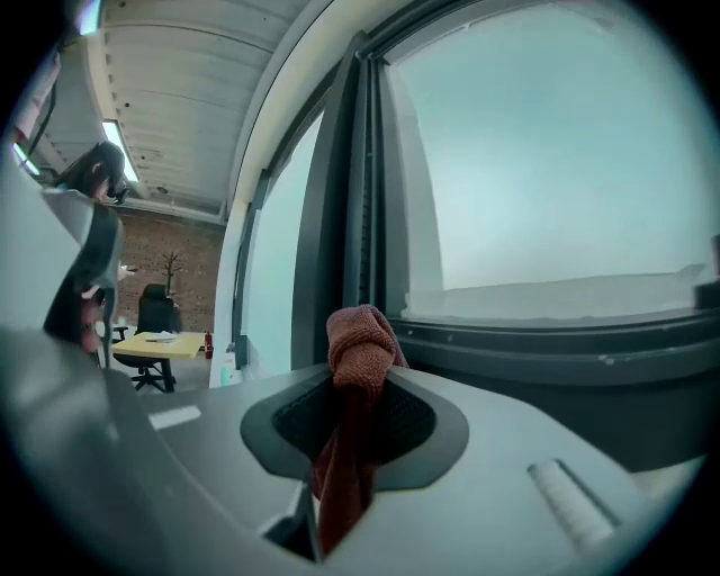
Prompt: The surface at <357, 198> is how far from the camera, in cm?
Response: 20.2 cm

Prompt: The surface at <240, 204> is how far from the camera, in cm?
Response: 219.2 cm

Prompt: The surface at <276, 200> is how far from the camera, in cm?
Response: 101.0 cm

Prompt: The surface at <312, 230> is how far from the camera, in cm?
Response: 21.7 cm

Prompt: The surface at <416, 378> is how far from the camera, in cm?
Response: 8.0 cm

